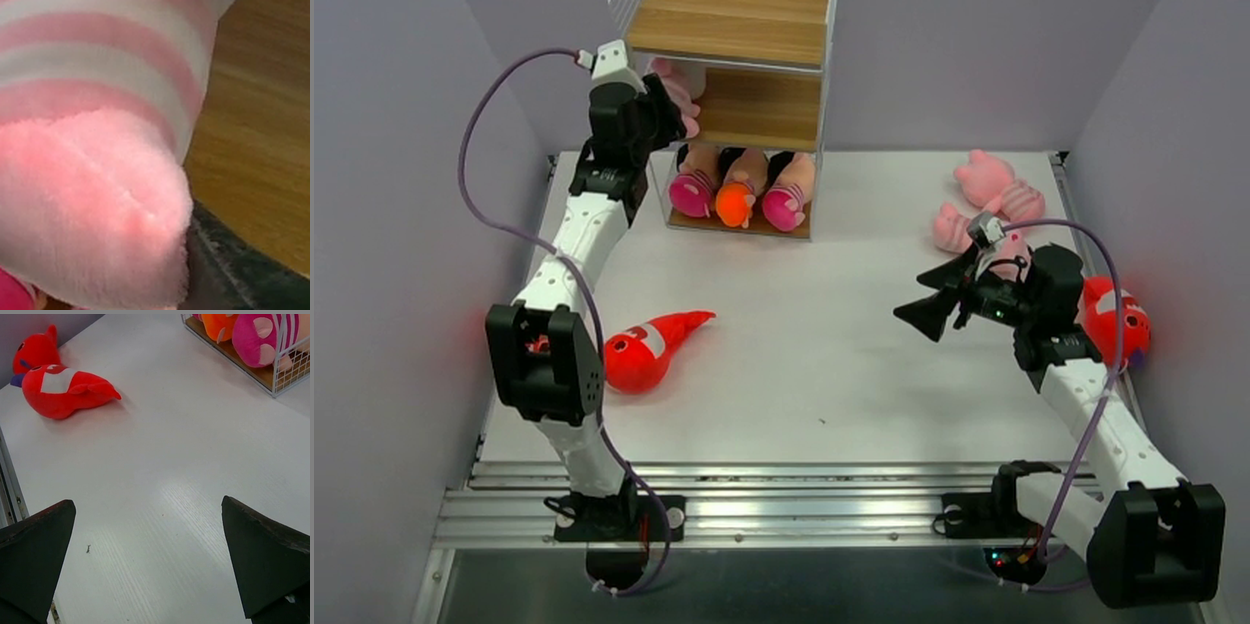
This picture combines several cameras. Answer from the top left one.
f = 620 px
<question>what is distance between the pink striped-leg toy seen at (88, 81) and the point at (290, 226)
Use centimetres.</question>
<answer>Looks like 13.4 centimetres.</answer>
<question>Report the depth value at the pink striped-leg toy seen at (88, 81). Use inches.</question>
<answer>4.9 inches, roughly.</answer>
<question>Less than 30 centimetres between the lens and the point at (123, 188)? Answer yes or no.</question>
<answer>Yes.</answer>
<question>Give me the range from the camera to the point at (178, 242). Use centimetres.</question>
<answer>Its depth is about 11.9 centimetres.</answer>
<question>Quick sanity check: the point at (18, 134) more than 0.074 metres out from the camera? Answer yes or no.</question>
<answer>Yes.</answer>
